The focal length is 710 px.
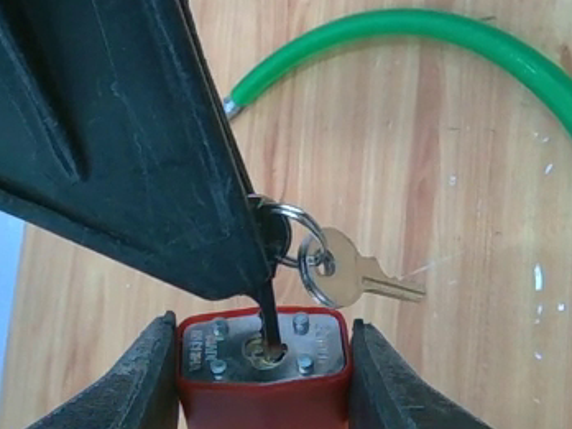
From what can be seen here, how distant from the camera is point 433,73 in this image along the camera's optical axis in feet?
0.98

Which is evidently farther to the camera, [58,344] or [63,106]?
[58,344]

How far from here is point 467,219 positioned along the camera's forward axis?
0.27 m

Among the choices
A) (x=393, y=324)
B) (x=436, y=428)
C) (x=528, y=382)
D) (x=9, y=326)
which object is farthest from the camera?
(x=9, y=326)

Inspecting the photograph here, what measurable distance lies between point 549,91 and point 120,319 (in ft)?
1.03

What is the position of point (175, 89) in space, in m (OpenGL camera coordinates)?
(-0.017, 0.019, -0.108)

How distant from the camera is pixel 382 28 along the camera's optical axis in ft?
1.03

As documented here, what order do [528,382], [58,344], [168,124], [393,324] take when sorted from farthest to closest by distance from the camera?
[58,344] > [393,324] > [528,382] > [168,124]

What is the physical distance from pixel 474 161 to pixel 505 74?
0.112ft

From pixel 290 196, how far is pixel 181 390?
0.23 meters

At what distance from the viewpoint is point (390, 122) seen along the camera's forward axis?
311mm

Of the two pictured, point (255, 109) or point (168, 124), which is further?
point (255, 109)

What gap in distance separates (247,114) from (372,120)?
9.7 centimetres

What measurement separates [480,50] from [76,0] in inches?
7.91

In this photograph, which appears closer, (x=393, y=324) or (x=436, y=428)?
(x=436, y=428)

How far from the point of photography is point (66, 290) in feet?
1.74

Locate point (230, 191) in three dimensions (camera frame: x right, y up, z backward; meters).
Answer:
(-0.009, 0.004, -0.116)

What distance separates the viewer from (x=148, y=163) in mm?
112

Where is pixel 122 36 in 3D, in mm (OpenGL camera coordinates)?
(-24, 26, -104)

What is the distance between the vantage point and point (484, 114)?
0.901 ft

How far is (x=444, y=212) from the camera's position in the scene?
0.28 meters

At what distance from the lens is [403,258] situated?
291mm

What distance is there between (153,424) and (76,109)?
4.8 cm
